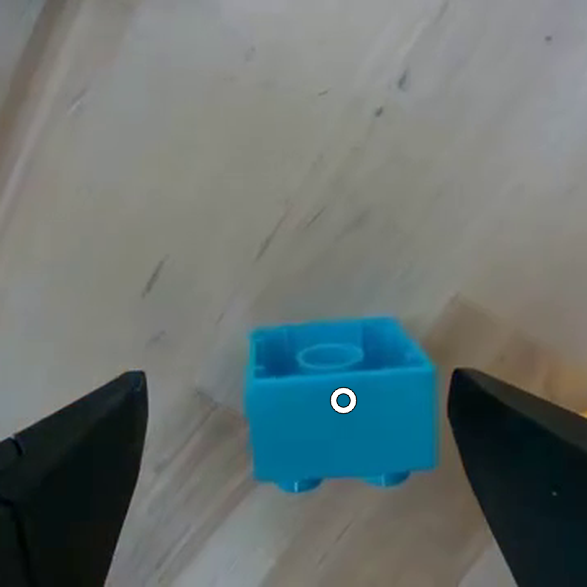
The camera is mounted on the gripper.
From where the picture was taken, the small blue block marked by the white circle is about 3.4 inches away.
